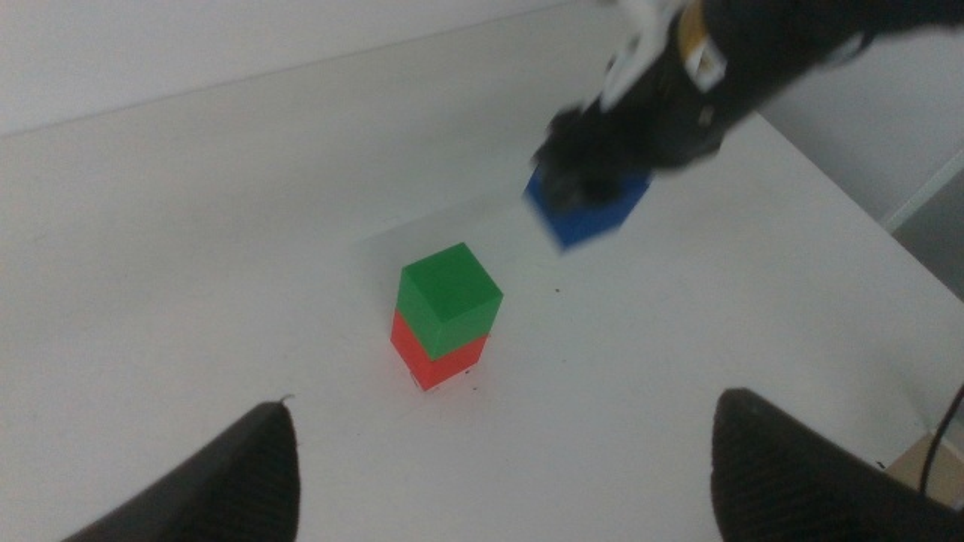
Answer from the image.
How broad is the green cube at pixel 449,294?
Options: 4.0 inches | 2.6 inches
2.6 inches
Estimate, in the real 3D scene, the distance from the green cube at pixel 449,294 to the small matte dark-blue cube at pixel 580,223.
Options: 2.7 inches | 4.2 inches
4.2 inches
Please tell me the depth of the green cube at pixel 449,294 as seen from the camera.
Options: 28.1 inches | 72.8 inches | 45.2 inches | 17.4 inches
17.4 inches
